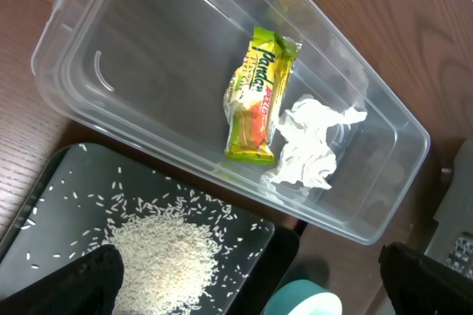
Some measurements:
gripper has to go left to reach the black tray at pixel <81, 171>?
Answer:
Yes.
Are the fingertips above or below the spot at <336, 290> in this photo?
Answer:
Above.
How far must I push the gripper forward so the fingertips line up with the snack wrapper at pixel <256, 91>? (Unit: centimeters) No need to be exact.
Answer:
~18 cm.
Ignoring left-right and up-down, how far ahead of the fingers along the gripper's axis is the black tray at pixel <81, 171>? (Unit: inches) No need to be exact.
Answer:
~5 in.
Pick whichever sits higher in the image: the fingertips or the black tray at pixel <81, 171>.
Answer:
The black tray at pixel <81, 171>.
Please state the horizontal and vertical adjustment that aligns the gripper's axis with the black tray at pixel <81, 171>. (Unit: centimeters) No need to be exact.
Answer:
Left 14 cm, then down 4 cm.
